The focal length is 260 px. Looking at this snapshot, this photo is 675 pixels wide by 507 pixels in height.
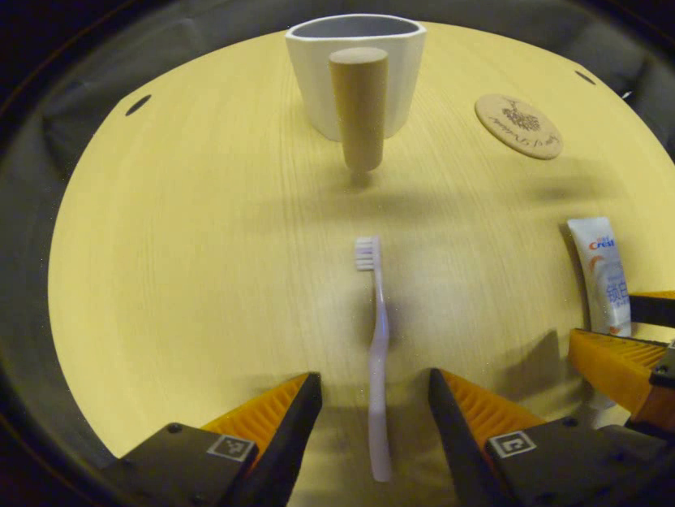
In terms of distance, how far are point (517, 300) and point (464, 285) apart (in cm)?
4.0

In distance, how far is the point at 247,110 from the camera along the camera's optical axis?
0.671 ft

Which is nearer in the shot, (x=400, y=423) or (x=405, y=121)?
(x=400, y=423)

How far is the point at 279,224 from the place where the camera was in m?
0.164

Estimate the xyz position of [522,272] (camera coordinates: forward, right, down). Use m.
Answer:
(0.138, 0.120, 0.012)

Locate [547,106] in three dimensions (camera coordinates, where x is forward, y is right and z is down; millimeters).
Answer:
(180, 238, -209)

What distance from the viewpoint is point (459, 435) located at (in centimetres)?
6.9

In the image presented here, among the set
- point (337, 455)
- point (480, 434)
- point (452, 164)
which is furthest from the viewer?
point (452, 164)

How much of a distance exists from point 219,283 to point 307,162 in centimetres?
11.2

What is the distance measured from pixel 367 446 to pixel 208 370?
0.119 meters

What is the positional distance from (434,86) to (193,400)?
36.8cm

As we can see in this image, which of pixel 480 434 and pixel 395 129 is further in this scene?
pixel 395 129

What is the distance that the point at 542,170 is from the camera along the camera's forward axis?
0.517 ft

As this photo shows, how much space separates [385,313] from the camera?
141mm

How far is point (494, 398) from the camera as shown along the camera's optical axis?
3.41 inches

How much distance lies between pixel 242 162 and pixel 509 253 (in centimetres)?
20.7

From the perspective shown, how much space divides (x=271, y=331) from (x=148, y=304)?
0.368 feet

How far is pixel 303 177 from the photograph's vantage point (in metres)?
0.171

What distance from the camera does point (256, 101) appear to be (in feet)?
0.678

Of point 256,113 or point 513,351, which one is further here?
point 256,113

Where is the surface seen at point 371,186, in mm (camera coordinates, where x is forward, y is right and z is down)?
(164, 21, -50)

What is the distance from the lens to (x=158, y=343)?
6.01 inches

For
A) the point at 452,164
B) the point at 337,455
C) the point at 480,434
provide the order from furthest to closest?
the point at 452,164, the point at 337,455, the point at 480,434
